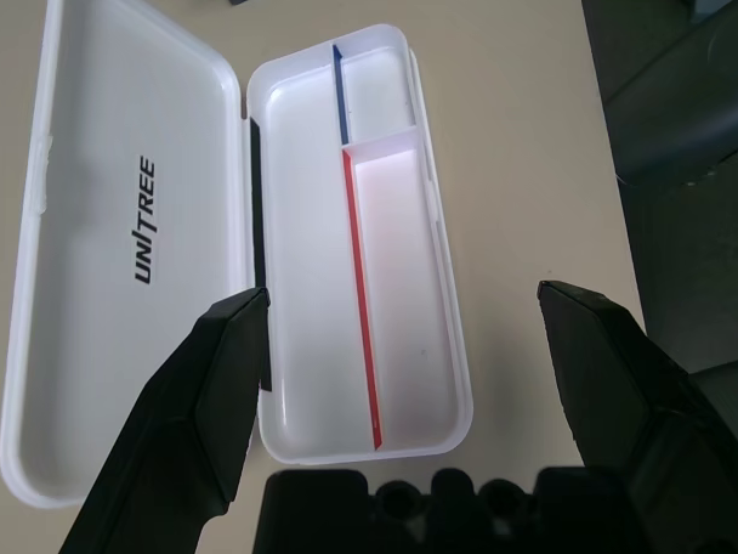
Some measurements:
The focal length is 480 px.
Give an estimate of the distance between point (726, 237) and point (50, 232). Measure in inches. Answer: approximately 41.4 in
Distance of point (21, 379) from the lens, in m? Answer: approximately 0.132 m
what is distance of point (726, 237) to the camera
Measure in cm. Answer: approximately 87.6 cm
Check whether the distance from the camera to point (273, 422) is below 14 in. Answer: yes
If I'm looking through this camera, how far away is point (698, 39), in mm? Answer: approximately 336 mm
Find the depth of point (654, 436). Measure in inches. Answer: approximately 3.0 in
